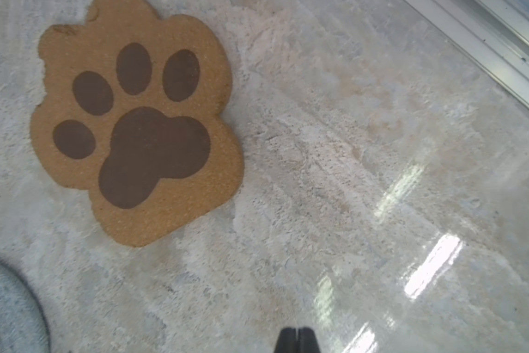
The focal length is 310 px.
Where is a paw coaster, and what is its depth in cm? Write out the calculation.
Pixel: (137, 116)
Opposite edges: (41, 162), (228, 61)
Size in pixels = √((228 − 41)² + (162 − 61)²) = 213 px
Real size ≈ 11.7 cm
Depth = focal length × real size / size in pixels = 310 × 11.7 / 213 = 17.0 cm
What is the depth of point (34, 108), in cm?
17.0
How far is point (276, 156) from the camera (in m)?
0.166
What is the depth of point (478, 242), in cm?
16.0
